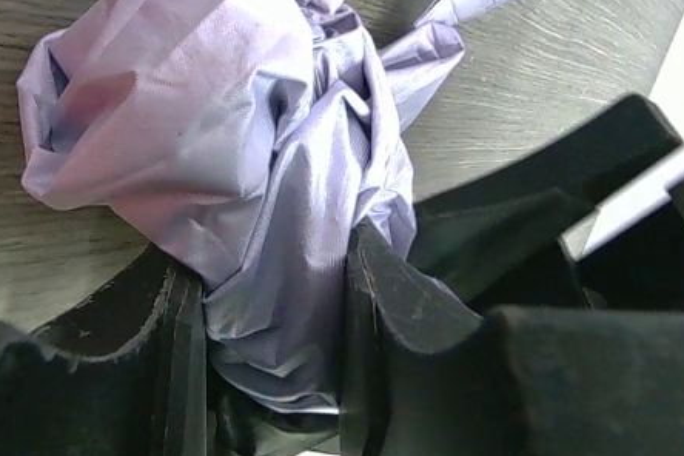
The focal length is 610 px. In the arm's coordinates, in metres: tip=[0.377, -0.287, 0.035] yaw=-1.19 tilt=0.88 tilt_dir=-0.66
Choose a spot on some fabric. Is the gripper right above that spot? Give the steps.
Fabric: at (219, 103)
Where the gripper would land: (207, 184)
Error right in the image ≈ -0.030 m
Error up in the image ≈ 0.046 m
Image right, in the arm's axes = (cos(yaw), sin(yaw)) = (cos(-1.19), sin(-1.19)) = (0.372, -0.928)
Image up, in the arm's axes = (-sin(yaw), cos(yaw)) = (0.928, 0.372)
Move = error right · image right + error up · image up = -0.030 · (0.372, -0.928) + 0.046 · (0.928, 0.372) = (0.032, 0.045) m
Goal = tip + move = (0.377, -0.287) + (0.032, 0.045) = (0.409, -0.242) m
Distance to move = √(0.032² + 0.045²) = 0.055 m
Lined up (within 0.02 m)? 0.055 ≥ 0.02, so no
